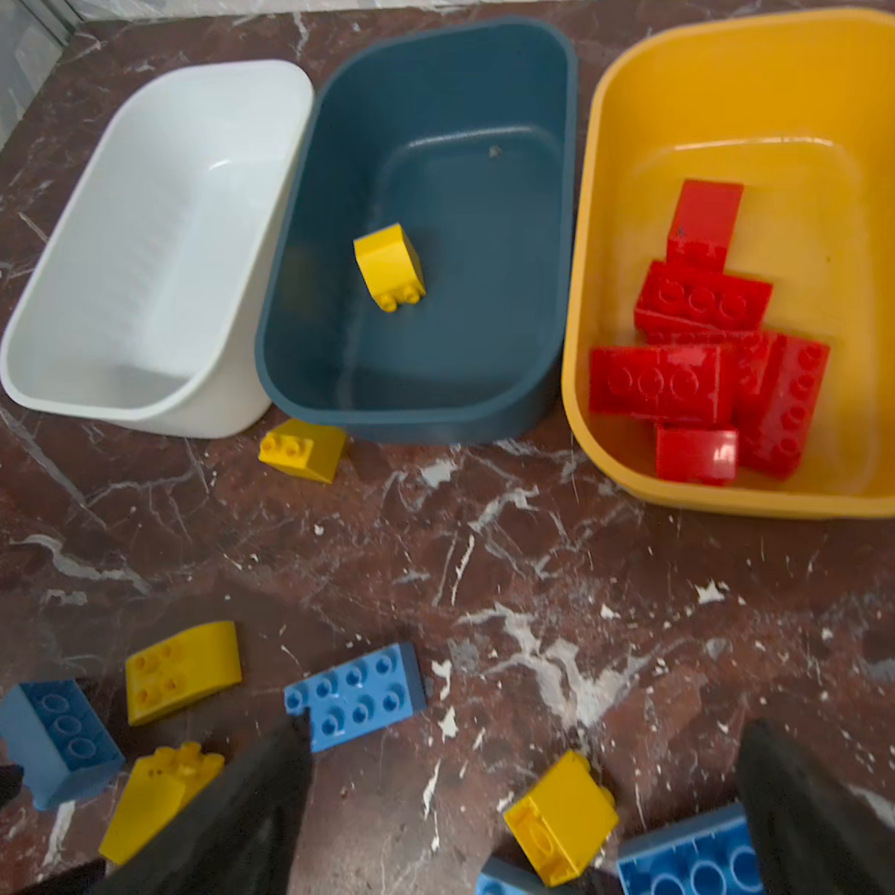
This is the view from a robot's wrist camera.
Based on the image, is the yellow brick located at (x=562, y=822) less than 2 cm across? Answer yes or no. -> no
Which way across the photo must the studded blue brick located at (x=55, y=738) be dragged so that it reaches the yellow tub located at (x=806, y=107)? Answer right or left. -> right
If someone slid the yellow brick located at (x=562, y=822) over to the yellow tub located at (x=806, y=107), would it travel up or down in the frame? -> up
